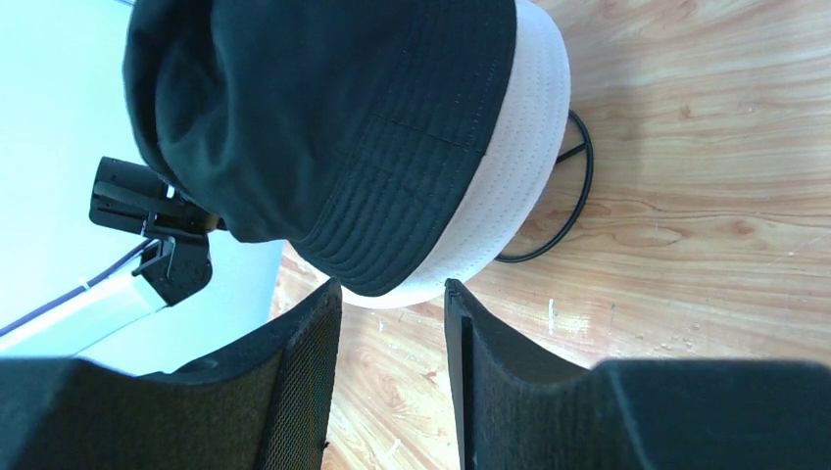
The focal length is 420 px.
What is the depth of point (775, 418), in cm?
3.1
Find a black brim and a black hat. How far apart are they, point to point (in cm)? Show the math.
Black brim: pixel (428, 126), depth: about 18.9 cm
Black hat: pixel (313, 105), depth: about 18.7 cm
Difference across the image: about 5.2 cm
Depth difference = 18.9 - 18.7 = 0.2 cm
Straight-line distance = sqrt(difference across the image^2 + depth difference^2) = sqrt(5.2^2 + 0.2^2) = 5.2 cm
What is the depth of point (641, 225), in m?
0.277
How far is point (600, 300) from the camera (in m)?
0.291
